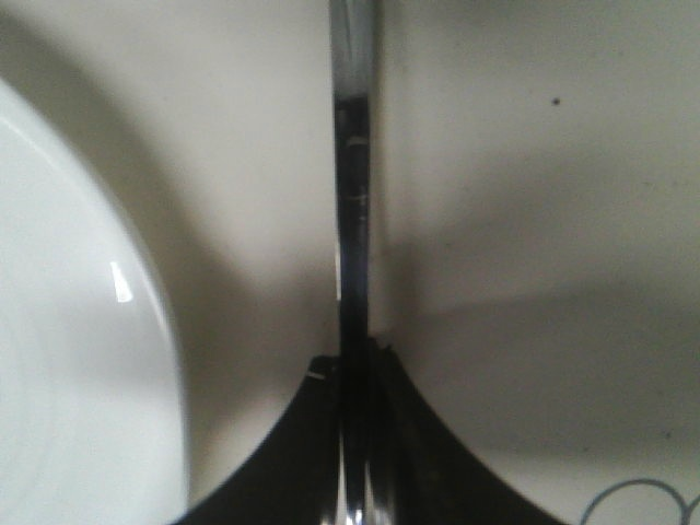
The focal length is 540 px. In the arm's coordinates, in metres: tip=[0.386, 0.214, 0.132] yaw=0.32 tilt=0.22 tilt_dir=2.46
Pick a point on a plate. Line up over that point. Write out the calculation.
Plate: pixel (77, 328)
Spot straight below the gripper: (365, 378)
Gap right in the picture ≈ -0.065 m
Gap up in the picture ≈ 0.014 m
Picture right, in the arm's axes = (cos(yaw), sin(yaw)) = (cos(0.32), sin(0.32)) = (0.949, 0.315)
Picture up, in the arm's axes = (-sin(yaw), cos(yaw)) = (-0.315, 0.949)
Move = gap right × picture right + gap up × picture up = -0.065 × (0.949, 0.315) + 0.014 × (-0.315, 0.949) = (-0.066, -0.007) m
New position = tip + move = (0.386, 0.214) + (-0.066, -0.007) = (0.320, 0.207) m
Length of the move = √((-0.066)² + (-0.007)²) = 0.066 m
Lined up before moving (within 0.02 m)? 0.066 ≥ 0.02, so no
